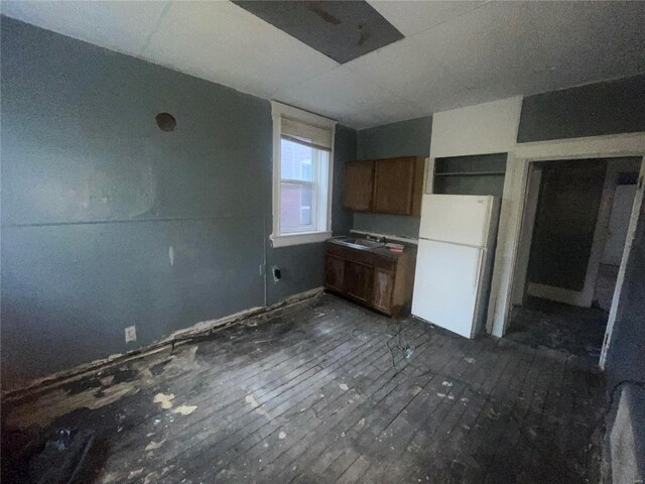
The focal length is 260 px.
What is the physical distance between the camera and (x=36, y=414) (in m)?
1.72

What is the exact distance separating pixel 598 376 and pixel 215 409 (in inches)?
123

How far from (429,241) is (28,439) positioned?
353 cm

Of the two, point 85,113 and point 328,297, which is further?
point 328,297

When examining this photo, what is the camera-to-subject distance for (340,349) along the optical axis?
8.45 ft

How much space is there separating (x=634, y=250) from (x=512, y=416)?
164 centimetres

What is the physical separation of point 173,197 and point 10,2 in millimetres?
1386

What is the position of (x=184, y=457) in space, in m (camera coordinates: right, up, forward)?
(-0.77, -1.21, 1.48)

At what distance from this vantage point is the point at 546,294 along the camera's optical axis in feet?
13.2

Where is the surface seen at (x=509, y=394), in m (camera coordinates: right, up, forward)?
(1.45, -1.18, 2.03)

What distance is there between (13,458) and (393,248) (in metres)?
3.42

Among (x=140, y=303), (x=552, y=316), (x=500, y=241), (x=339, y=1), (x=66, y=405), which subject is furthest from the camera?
(x=552, y=316)

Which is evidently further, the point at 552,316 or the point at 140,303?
the point at 552,316

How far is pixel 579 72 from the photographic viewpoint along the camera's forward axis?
2.05m

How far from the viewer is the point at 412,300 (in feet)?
10.7

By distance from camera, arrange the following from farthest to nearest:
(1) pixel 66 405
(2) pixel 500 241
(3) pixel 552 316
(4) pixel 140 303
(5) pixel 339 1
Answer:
(3) pixel 552 316 → (2) pixel 500 241 → (4) pixel 140 303 → (1) pixel 66 405 → (5) pixel 339 1

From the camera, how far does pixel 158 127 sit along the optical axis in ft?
7.39

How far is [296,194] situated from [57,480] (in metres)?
3.15

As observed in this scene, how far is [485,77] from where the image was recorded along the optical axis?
2.20 meters

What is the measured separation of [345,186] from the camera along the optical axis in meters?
4.01

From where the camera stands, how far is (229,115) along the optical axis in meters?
2.66

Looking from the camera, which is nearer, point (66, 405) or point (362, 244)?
point (66, 405)

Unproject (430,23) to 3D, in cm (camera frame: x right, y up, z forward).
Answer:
(64, 130, 156)
